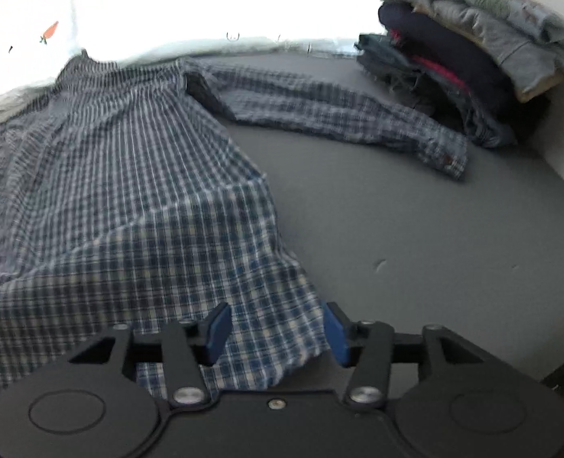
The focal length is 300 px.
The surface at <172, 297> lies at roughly 19.8 centimeters from the camera.
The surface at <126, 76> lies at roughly 47.0 centimeters from the camera.
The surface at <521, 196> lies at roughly 30.8 centimeters from the camera.
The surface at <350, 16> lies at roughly 58.6 centimeters from the camera.
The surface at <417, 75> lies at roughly 37.6 centimeters from the camera.
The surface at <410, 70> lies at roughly 39.5 centimeters from the camera.
